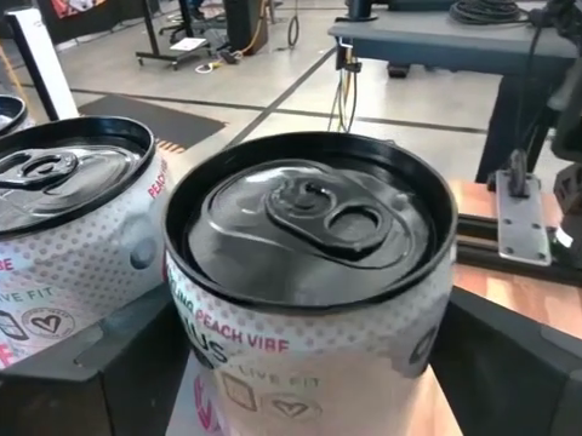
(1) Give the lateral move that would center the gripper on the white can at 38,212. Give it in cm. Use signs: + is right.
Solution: -5.8
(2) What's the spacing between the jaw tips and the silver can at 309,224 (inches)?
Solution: 1.5
